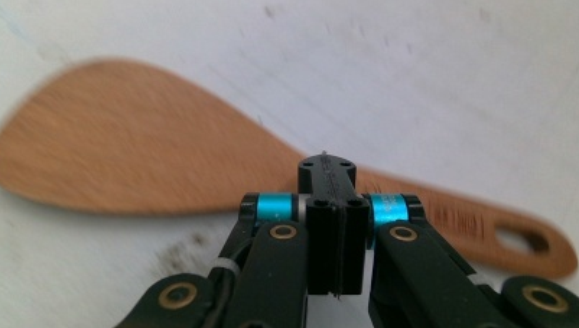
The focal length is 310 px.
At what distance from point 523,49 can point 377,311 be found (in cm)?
22.0

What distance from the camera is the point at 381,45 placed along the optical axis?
7.76 inches

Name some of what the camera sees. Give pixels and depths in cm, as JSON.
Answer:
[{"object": "spatula", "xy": [132, 146], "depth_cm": 12.3}]

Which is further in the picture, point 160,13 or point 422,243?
point 160,13

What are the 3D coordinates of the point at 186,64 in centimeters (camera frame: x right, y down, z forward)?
(-5.7, -5.5, 17.5)

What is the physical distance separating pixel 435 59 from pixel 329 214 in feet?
0.535

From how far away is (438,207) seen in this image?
11.1 cm

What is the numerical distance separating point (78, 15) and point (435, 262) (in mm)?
236

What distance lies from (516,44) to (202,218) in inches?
9.09

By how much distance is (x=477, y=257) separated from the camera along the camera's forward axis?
0.335 ft

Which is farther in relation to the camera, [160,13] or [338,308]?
[160,13]

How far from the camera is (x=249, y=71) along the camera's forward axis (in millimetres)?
175

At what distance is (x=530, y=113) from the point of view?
171 millimetres

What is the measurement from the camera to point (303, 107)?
16.2 centimetres

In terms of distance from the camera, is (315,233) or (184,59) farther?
(184,59)

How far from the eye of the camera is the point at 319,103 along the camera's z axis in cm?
16.4

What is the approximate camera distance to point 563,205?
13.8cm

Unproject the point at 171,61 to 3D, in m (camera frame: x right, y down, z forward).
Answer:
(-0.066, -0.057, 0.176)
